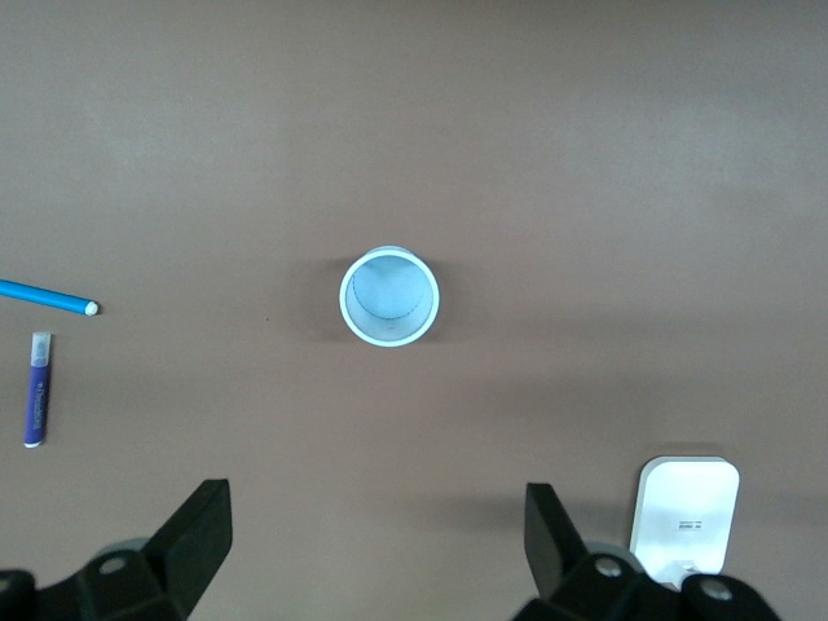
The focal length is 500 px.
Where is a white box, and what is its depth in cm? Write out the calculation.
Location: (686, 518)
Edge pixels: (634, 511), (730, 527)
Apparent size = sqrt((730 - 634)^2 + (527 - 511)^2) = 97 px
Physical size: about 12.6 cm
Distance = focal length * physical size / apparent size = 500 * 12.6 / 97 = 64.9 cm
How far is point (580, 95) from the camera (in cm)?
52.2
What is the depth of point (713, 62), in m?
0.523
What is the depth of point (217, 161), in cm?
51.4
